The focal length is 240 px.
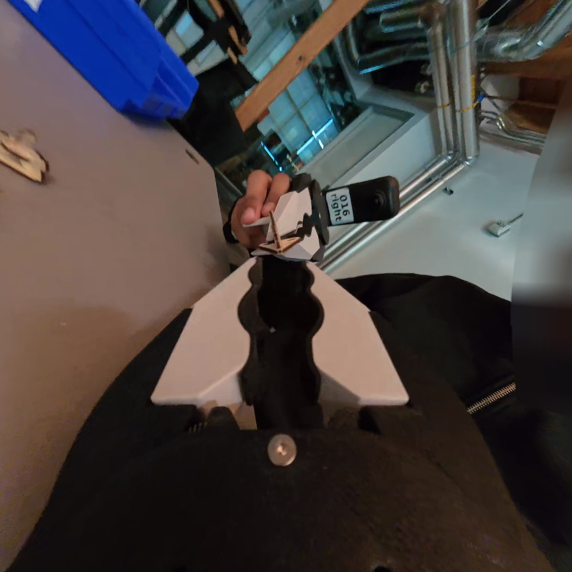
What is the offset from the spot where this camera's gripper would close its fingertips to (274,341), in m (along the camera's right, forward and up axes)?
(-0.015, 0.159, -0.087)

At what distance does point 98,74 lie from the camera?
1.022 feet

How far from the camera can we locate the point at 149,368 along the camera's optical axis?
0.234 ft

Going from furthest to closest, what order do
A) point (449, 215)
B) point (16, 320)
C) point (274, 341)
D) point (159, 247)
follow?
point (449, 215) > point (274, 341) > point (159, 247) > point (16, 320)

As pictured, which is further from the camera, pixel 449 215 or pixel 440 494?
pixel 449 215

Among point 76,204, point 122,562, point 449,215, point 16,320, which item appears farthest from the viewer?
point 449,215

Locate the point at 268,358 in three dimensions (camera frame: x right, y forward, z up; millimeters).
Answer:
(-20, 278, -84)

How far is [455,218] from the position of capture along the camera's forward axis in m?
2.649

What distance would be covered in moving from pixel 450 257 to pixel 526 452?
9.054 feet

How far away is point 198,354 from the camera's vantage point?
7.6 centimetres

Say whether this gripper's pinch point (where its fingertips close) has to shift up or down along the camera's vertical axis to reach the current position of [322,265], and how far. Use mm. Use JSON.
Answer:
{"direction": "up", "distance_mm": 271}

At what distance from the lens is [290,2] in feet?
12.919

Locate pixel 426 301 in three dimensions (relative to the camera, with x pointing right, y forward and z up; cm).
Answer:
(20.5, 35.2, -2.3)

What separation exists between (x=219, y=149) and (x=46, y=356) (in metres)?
2.454

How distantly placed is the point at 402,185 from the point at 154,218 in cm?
354.9

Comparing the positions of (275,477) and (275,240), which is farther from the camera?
(275,240)

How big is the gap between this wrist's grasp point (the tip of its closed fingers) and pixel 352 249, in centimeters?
309.7

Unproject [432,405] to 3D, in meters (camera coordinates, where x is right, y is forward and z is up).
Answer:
(0.038, 0.062, -0.031)

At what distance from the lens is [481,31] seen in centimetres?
184.3

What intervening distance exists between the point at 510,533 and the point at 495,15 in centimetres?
369.2

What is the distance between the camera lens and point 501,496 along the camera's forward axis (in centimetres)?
4.7

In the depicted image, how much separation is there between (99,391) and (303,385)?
0.192 meters

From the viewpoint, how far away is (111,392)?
0.065 metres

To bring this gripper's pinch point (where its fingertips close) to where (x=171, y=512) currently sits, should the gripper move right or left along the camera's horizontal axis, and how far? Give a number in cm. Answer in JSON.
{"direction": "left", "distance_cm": 2.0}

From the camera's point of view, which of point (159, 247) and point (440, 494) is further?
point (159, 247)

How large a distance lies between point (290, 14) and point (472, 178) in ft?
13.232

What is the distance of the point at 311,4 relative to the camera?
128.03 inches
